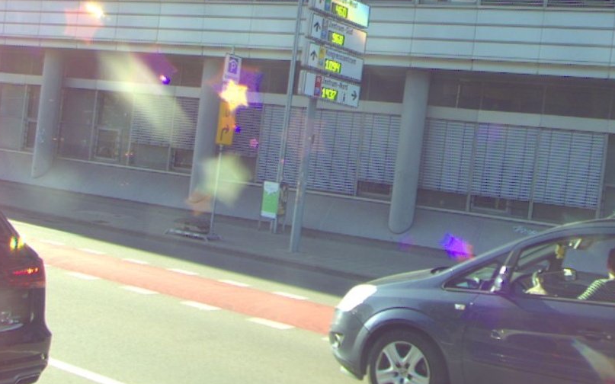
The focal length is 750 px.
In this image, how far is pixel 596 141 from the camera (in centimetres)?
1729

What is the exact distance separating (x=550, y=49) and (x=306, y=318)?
10.5 meters

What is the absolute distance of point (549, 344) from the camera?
4.92 metres

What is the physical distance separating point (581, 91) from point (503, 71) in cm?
206

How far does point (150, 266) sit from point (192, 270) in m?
0.67

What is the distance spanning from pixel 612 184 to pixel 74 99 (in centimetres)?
1648

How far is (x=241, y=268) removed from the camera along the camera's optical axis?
43.4ft

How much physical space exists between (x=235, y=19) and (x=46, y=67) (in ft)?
23.6

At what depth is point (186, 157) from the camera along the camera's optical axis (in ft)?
73.7

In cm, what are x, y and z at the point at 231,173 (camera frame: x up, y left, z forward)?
(52, 219, 2172)

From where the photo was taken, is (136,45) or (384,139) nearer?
(384,139)

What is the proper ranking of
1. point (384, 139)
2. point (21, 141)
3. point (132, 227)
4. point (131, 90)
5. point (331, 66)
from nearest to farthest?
point (331, 66) < point (132, 227) < point (384, 139) < point (131, 90) < point (21, 141)

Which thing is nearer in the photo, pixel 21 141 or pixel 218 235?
pixel 218 235

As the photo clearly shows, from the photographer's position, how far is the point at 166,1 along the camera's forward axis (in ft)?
70.1

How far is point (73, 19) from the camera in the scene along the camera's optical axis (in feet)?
74.0

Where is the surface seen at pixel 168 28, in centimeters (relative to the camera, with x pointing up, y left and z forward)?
(440, 390, 2106)

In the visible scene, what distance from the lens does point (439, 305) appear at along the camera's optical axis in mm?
5325

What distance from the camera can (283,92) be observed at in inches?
826

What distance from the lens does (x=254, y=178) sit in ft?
69.3

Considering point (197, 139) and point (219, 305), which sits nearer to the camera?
point (219, 305)

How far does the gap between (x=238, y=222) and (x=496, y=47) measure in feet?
26.2

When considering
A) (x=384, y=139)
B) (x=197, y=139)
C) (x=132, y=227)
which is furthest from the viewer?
(x=197, y=139)

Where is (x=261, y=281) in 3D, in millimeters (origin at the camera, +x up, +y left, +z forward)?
(-1352, 720, 11832)
